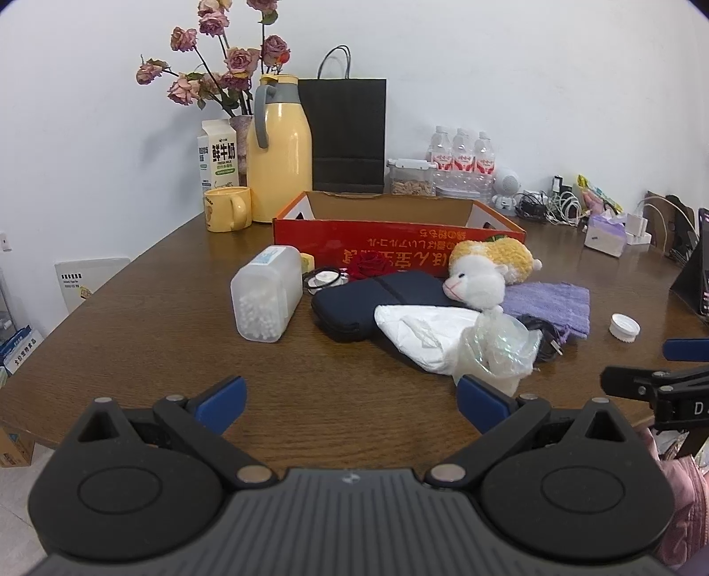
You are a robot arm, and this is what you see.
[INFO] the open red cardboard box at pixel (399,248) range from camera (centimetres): 40.4
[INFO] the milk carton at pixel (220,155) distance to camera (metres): 0.655
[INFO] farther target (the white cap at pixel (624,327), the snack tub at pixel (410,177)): snack tub
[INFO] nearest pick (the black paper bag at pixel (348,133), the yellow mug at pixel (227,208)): yellow mug
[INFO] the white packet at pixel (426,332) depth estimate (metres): 0.262
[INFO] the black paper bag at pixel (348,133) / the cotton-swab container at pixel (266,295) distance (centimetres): 58.4
